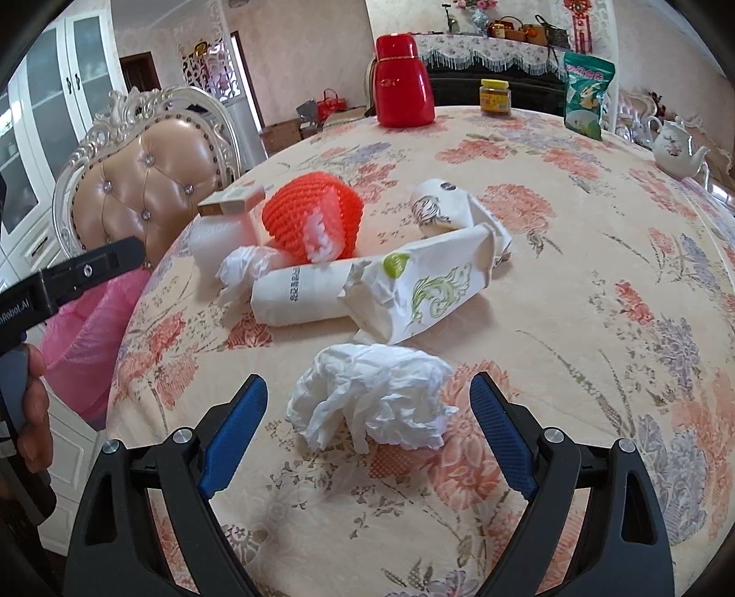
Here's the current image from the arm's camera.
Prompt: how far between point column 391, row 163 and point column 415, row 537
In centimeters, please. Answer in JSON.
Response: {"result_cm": 43.3}

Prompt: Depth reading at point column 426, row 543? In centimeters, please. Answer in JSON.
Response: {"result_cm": 9.3}

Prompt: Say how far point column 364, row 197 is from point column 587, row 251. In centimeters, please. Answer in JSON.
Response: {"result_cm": 25.2}

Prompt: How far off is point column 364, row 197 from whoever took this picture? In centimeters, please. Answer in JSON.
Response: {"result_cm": 32.0}

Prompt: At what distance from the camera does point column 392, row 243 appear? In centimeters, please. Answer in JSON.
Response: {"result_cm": 24.7}

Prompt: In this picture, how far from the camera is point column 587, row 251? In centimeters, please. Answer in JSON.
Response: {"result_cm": 20.5}

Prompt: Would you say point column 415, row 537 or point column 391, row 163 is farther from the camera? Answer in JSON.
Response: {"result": "point column 391, row 163"}

